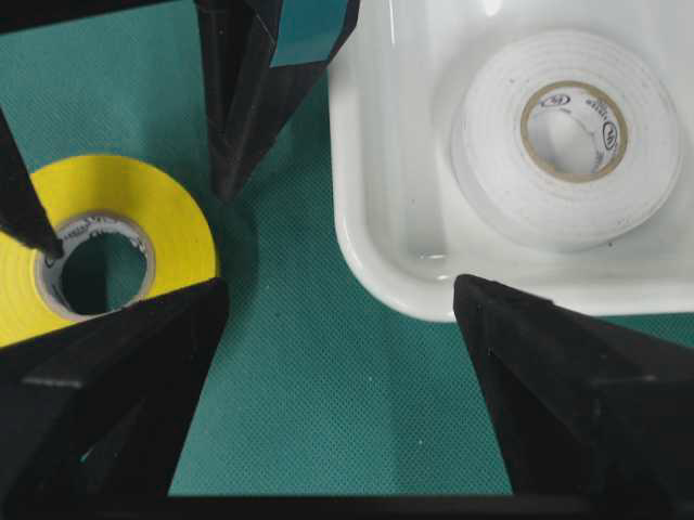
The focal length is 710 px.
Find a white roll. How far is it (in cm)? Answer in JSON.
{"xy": [567, 146], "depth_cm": 25.8}
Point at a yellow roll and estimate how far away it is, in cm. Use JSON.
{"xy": [112, 192], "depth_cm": 22.5}
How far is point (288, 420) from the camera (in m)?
0.233
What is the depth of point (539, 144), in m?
0.257
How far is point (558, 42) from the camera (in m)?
0.246
